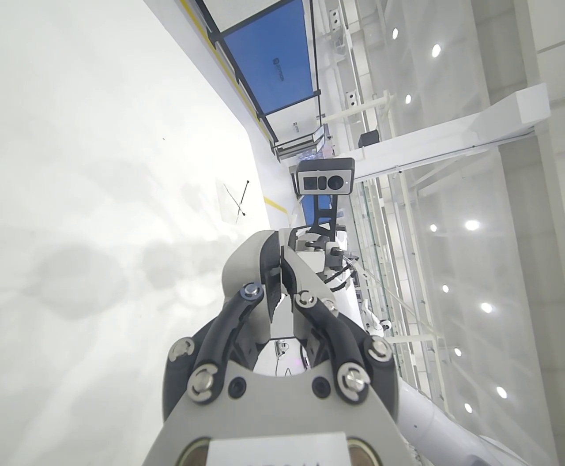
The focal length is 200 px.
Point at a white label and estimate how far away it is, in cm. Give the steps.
Location: (312, 449)
Opposite edges: (209, 449), (347, 449)
Size in pixels = 347 - 209 = 138 px
Actual size ≈ 3.4 cm
Depth = focal length × actual size / size in pixels = 200 × 3.4 / 138 = 4.9 cm
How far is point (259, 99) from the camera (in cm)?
273.2
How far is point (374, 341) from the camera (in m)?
0.075
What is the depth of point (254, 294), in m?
0.089
